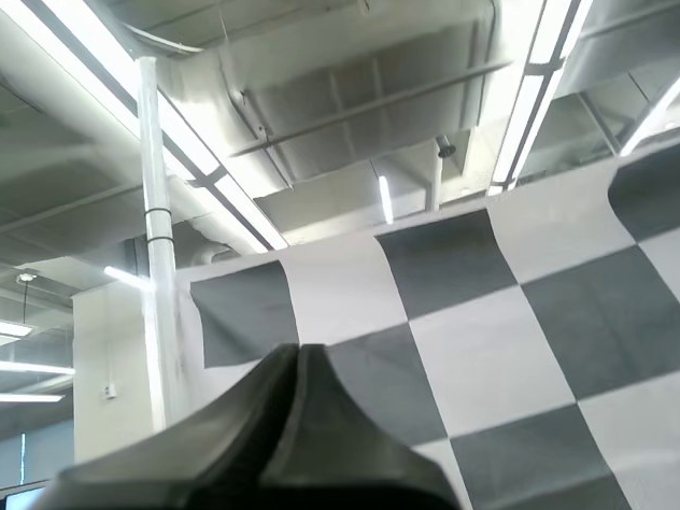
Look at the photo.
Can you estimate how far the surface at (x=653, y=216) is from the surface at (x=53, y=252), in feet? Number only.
11.2
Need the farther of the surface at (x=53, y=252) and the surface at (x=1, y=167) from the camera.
surface at (x=53, y=252)
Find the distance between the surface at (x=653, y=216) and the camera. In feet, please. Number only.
1.8
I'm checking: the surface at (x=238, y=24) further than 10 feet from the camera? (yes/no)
No
